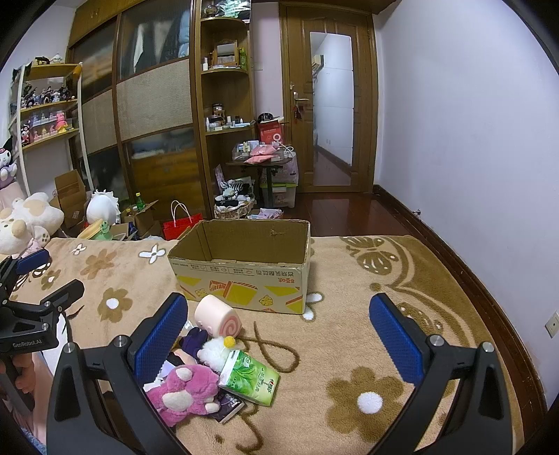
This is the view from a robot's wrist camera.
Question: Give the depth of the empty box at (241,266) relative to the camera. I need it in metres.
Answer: 0.318 m.

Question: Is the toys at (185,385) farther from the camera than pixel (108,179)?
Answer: Nope.

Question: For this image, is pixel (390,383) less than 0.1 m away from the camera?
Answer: Nope.

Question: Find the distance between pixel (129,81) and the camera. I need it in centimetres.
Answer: 98.6 cm.

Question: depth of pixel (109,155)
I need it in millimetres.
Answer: 1324 mm.

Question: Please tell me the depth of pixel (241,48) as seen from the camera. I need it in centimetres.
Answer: 112.4 cm.

